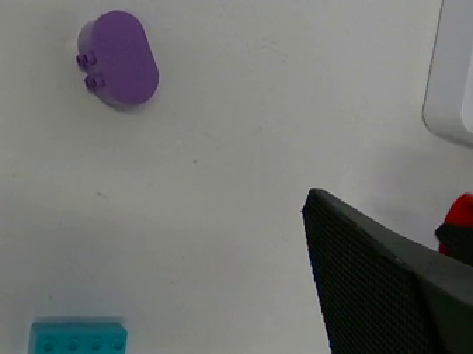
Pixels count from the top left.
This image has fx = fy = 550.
Which side, right or left, should the arm veer to avoid clipping the purple curved brick seen at (118, 63)?
[a] right
[b] left
a
Want the purple curved brick seen at (118, 63) farther from the image centre? Push it from which side, left or right?
[a] left
[b] right
b
